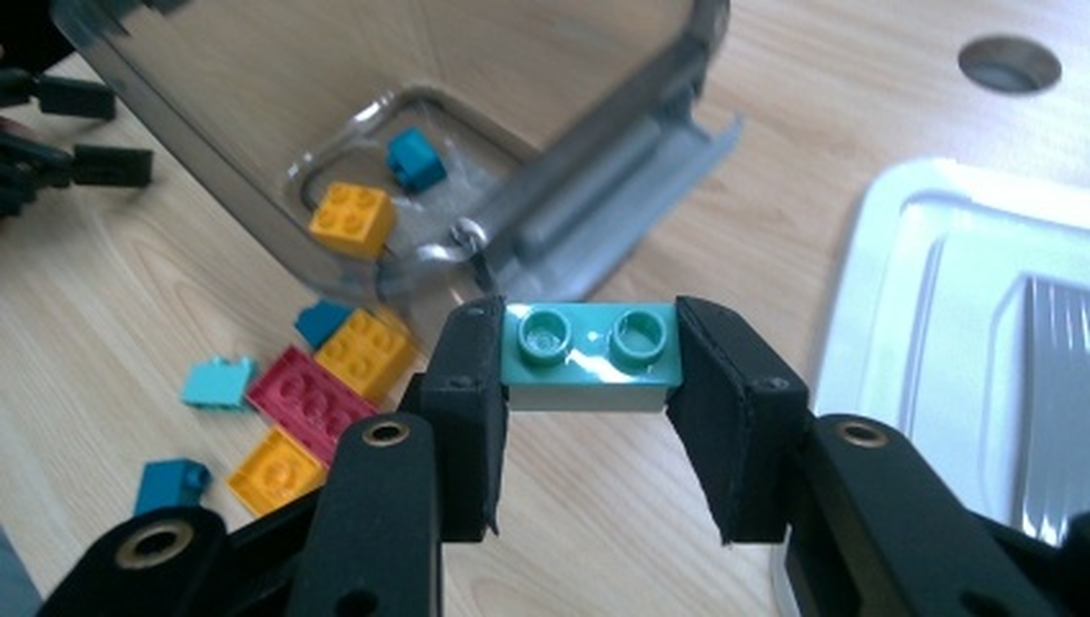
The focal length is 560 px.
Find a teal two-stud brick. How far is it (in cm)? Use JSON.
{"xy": [592, 350], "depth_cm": 9.5}
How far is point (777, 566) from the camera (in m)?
0.209
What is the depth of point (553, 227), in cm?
16.2
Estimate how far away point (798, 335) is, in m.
0.252
